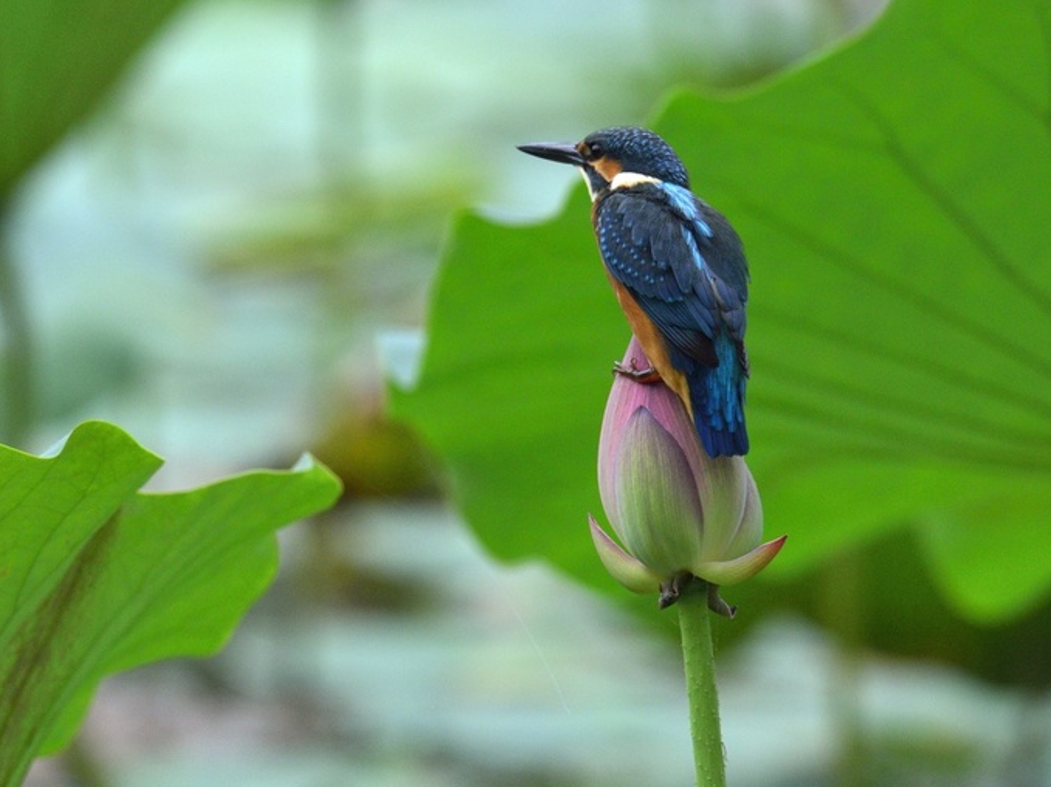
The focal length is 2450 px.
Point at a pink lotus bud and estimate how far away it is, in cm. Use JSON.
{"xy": [671, 498], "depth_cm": 81.6}
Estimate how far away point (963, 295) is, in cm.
115.1
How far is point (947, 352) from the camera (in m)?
1.17
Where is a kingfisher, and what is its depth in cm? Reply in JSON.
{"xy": [670, 274], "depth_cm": 83.4}
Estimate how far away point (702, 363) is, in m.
0.82
